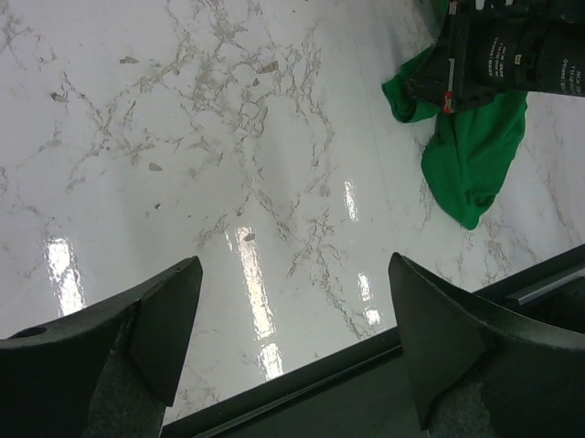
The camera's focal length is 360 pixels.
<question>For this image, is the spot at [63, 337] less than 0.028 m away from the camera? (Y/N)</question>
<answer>N.</answer>
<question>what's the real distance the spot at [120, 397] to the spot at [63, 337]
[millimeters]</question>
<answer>About 23 mm.</answer>
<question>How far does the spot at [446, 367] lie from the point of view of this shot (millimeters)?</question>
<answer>About 92 mm.</answer>
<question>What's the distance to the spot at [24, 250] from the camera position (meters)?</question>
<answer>About 0.262 m.</answer>
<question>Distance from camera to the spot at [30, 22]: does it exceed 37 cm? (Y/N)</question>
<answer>N.</answer>
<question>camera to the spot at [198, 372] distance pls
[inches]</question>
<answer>About 12.4 in.</answer>
